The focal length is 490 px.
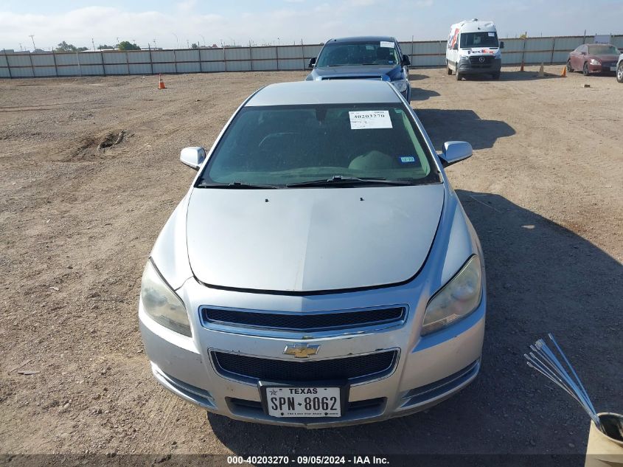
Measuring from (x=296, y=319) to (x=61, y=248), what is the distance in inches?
152

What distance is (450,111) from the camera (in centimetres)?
1272

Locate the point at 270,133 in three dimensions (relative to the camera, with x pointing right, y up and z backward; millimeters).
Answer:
(-312, 765, -3752)

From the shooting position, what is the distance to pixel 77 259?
4836mm

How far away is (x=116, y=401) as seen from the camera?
9.63 feet

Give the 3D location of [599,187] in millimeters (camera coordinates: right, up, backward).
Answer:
(3843, 621, -6520)

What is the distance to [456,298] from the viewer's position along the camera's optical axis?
2396 mm

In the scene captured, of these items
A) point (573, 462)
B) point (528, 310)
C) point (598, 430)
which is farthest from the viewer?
point (528, 310)

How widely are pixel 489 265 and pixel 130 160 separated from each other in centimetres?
681

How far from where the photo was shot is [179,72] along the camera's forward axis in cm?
3105

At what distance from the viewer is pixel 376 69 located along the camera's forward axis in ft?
31.1

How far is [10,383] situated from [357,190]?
2.55 metres

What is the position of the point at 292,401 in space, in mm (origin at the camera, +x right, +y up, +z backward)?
(-86, -755, -2191)

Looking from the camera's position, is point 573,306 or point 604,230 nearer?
point 573,306

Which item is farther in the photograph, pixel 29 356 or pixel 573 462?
pixel 29 356

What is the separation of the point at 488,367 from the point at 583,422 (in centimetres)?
59

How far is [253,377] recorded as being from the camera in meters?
2.24

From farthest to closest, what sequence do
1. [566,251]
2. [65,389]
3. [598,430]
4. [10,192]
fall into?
[10,192] > [566,251] > [65,389] > [598,430]

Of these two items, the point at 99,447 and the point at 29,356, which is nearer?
the point at 99,447

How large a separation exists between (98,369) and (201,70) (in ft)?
101

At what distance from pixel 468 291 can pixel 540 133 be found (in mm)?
8554

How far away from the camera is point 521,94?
1566cm

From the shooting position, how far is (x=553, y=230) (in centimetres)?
515
